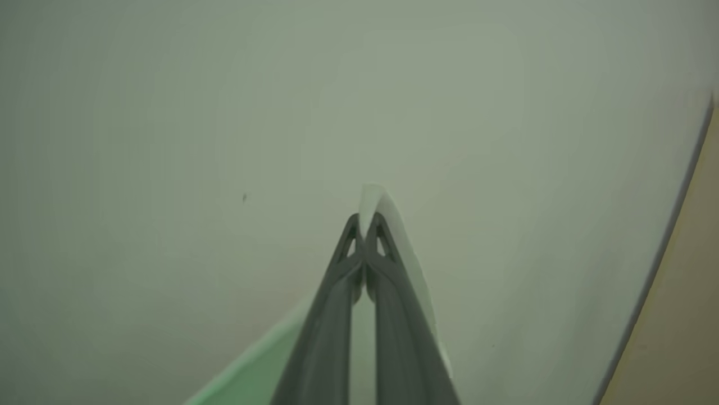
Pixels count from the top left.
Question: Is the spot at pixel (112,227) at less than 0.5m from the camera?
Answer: Yep

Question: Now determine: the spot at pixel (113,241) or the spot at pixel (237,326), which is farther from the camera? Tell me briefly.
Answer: Looks like the spot at pixel (237,326).

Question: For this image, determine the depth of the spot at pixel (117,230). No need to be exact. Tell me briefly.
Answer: It's about 0.26m away.

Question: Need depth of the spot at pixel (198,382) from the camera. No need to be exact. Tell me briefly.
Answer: The camera is 0.31m from the spot at pixel (198,382).

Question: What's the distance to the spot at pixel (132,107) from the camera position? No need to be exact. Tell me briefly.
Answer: 0.26m from the camera.

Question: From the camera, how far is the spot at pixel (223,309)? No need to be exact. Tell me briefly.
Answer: 0.31m or so.

